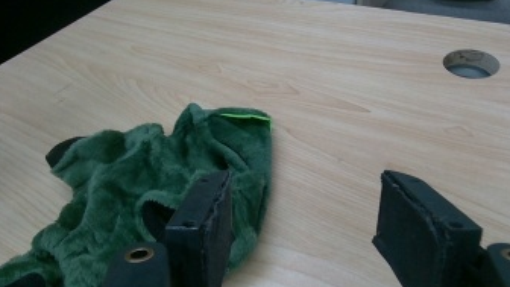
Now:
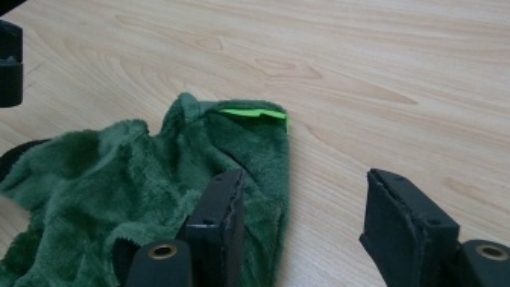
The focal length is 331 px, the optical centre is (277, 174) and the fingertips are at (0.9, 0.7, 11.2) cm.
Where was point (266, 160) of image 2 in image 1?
[254, 149]
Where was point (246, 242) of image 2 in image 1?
[239, 198]
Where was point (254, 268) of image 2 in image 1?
[245, 214]
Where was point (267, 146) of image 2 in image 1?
[255, 139]
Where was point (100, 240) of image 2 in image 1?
[131, 205]
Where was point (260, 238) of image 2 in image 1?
[249, 197]
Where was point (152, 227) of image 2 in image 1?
[171, 193]
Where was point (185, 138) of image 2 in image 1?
[192, 138]
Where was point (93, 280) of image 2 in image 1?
[128, 230]
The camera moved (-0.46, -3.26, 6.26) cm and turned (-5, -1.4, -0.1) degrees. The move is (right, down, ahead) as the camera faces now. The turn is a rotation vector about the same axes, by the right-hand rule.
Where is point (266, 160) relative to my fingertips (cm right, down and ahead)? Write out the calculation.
Same point in image 1: (254, 149)
Lens distortion: small
Corrected for the turn = (254, 149) rotated by (5, 1.4, 0.1) degrees = (262, 120)
Shift in y = 120 − 160 = -40 px
Pixels from centre = 120 − 174 = -54 px
Depth = (focal length × move down − pixels from centre × move ahead) / shift = (331 × (-3.26) − (-54) × 6.26) / (-40) = (-1079.06 − (-338.04)) / (-40) = -741.02 / (-40) = 18.5 cm
Right of the camera = (x − centre x) × depth / focal length = (266 − 277) × 18.5 / 331 = -0.6 cm
Down from the camera = (y − centre y) × depth / focal length = (160 − 174) × 18.5 / 331 = -0.8 cm
From the fingertips = (right, down, depth) − fingertips = (-0.6, -0.8, 18.5) − (0.9, 0.7, 11.2) = (-1.5, -1.5, 7.3) cm
If I closed now, would that point be between the fingertips? no
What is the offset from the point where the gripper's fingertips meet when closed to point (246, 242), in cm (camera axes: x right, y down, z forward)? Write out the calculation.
Same point in image 1: (239, 198)
Lens distortion: small
Corrected for the turn = (239, 198) rotated by (5, 1.4, 0.1) degrees = (247, 169)
Shift in y = 169 − 242 = -73 px
Pixels from centre = 169 − 174 = -5 px
Depth = (focal length × move down − pixels from centre × move ahead) / shift = (331 × (-3.26) − (-5) × 6.26) / (-73) = (-1079.06 − (-31.3)) / (-73) = -1047.76 / (-73) = 14.4 cm
Right of the camera = (x − centre x) × depth / focal length = (246 − 277) × 14.4 / 331 = -1.3 cm
Down from the camera = (y − centre y) × depth / focal length = (242 − 174) × 14.4 / 331 = 3.0 cm
From the fingertips = (right, down, depth) − fingertips = (-1.3, 3.0, 14.4) − (0.9, 0.7, 11.2) = (-2.2, 2.3, 3.2) cm
If I closed now, would that point be between the fingertips? no
